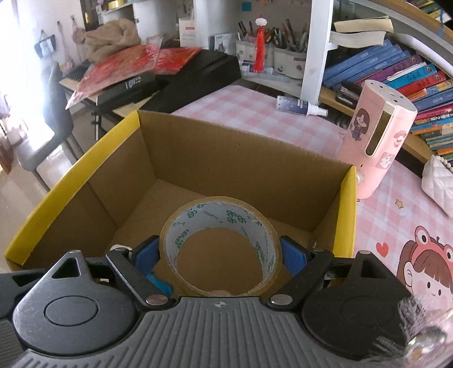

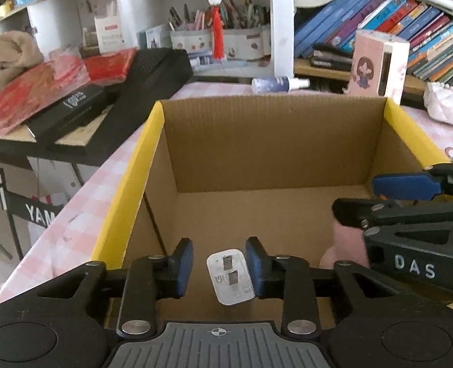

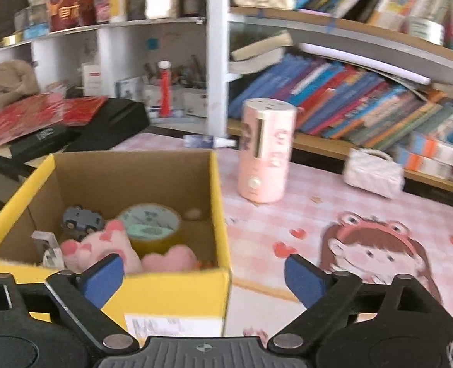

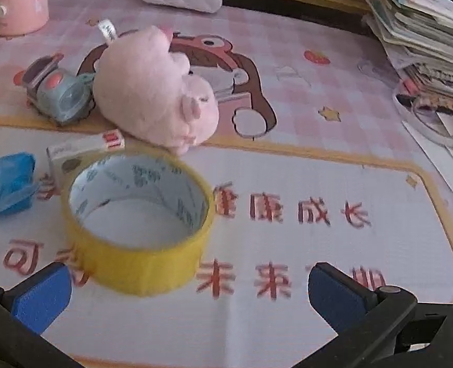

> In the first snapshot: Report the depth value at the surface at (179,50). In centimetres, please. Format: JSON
{"answer_cm": 55.3}
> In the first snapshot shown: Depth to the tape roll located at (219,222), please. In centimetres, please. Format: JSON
{"answer_cm": 16.6}
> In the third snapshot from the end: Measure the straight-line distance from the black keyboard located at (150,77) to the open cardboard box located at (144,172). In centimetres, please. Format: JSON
{"answer_cm": 39.4}
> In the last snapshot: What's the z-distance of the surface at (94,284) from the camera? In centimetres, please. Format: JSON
{"answer_cm": 21.6}
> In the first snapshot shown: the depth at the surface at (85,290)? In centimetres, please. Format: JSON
{"answer_cm": 5.3}
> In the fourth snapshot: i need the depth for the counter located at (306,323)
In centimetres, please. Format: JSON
{"answer_cm": 22.3}
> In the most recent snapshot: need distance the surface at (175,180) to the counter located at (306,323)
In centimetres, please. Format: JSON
{"answer_cm": 12.2}
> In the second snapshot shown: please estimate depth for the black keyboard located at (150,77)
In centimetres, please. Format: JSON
{"answer_cm": 52.3}
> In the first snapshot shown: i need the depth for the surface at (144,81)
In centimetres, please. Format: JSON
{"answer_cm": 43.1}
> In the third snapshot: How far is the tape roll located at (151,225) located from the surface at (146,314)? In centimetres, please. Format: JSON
{"answer_cm": 15.0}
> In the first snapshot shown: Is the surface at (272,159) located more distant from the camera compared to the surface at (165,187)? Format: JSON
{"answer": false}
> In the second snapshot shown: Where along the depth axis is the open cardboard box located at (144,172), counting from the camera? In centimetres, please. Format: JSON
{"answer_cm": 19.9}
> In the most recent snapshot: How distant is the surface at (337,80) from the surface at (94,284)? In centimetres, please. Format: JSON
{"answer_cm": 37.1}
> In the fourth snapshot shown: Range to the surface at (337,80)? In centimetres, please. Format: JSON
{"answer_cm": 45.4}
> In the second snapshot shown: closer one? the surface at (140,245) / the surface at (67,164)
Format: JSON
{"answer": "surface at (140,245)"}
